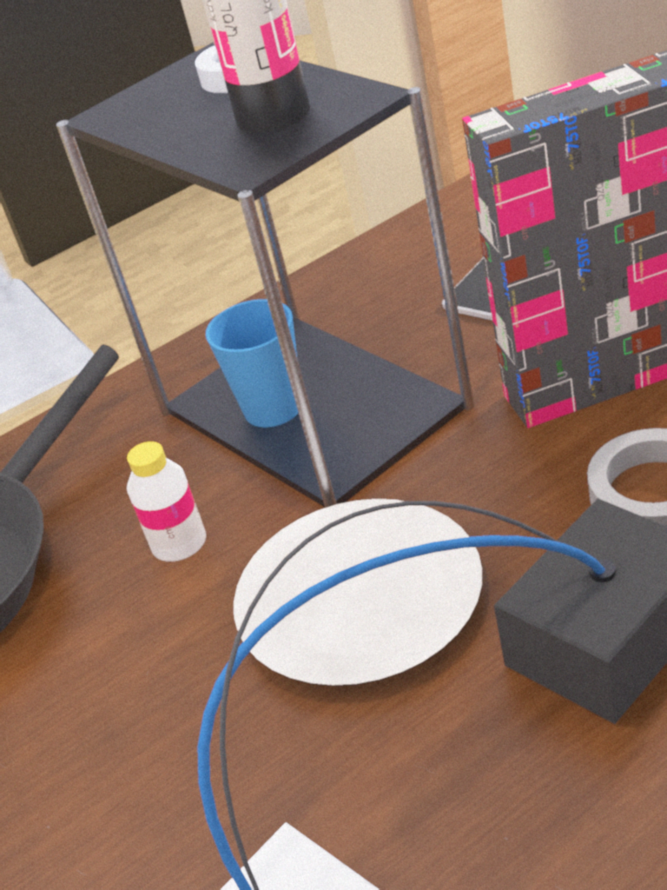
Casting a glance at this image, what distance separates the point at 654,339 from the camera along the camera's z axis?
1.151 meters

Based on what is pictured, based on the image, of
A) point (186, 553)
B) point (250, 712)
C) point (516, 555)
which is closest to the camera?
point (250, 712)

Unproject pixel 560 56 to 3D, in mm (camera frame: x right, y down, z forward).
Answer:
(435, -744, 2506)

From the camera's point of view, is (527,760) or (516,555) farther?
(516,555)

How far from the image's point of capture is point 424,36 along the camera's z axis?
2.278 meters

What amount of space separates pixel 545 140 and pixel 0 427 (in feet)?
7.247

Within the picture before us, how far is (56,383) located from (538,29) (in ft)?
3.631

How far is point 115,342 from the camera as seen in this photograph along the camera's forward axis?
3177mm

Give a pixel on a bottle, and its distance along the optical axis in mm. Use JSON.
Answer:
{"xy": [164, 503], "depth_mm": 1088}

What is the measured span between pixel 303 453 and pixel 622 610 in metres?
0.386

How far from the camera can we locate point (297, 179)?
143.02 inches

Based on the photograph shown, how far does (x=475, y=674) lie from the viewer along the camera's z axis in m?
0.967

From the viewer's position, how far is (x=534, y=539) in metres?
0.861

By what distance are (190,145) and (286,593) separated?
14.28 inches

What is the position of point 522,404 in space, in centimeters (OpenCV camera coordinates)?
(16.7, -3.6, 115.6)

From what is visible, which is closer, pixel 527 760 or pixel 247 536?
pixel 527 760

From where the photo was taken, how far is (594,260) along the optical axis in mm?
1083

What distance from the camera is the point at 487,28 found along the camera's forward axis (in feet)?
7.606
